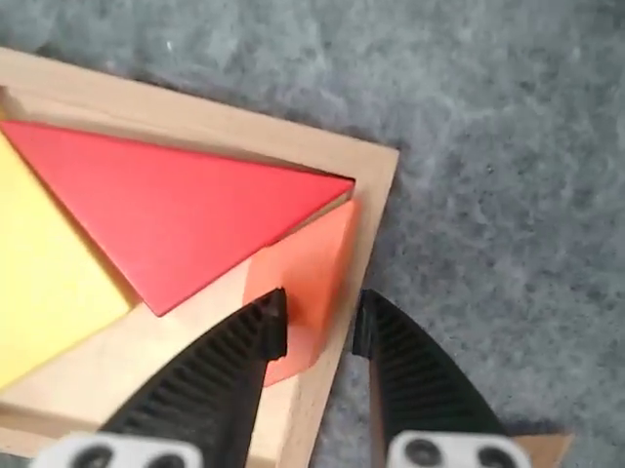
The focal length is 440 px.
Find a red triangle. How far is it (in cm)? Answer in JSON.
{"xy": [174, 216], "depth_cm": 12.6}
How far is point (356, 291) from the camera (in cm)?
13.1
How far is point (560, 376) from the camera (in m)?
0.146
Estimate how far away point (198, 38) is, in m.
0.124
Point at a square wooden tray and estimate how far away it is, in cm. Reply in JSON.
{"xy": [76, 390], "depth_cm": 14.6}
